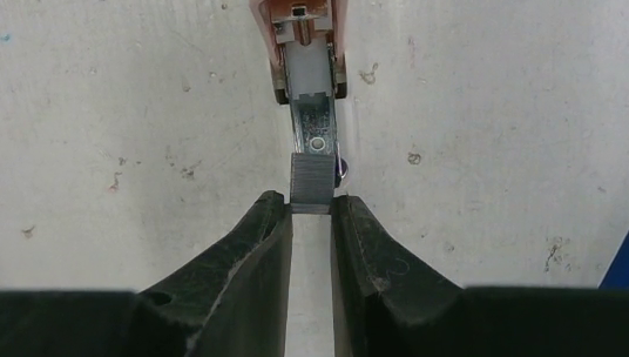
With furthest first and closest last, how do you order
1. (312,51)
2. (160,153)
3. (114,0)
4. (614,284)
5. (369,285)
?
(614,284) → (160,153) → (114,0) → (312,51) → (369,285)

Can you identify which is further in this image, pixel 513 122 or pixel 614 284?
pixel 614 284

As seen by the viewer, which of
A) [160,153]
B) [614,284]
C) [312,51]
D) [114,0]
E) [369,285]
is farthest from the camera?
[614,284]

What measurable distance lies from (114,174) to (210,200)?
38 mm

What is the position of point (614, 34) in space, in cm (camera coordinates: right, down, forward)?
(10.8, -5.2, 17.7)

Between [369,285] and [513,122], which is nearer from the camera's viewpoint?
[369,285]

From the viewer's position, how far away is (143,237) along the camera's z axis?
20.9 cm

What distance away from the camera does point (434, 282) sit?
0.081 meters

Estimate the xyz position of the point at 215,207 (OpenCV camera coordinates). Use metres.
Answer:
(-0.039, 0.011, 0.204)

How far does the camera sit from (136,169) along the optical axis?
0.197m

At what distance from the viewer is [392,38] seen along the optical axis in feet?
0.582

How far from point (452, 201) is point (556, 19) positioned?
7.8cm

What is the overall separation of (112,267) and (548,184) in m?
0.180

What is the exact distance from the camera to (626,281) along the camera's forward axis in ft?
0.693

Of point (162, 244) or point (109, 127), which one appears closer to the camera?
point (109, 127)

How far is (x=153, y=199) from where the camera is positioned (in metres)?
0.202

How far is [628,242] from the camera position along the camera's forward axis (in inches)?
8.26

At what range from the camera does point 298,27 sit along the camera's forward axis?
0.384ft

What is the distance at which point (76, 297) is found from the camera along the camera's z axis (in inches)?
1.34

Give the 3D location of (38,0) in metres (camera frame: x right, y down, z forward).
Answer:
(-0.095, -0.061, 0.171)

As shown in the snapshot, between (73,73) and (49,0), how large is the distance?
0.085ft

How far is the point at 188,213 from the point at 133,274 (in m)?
0.038

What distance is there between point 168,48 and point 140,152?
42mm
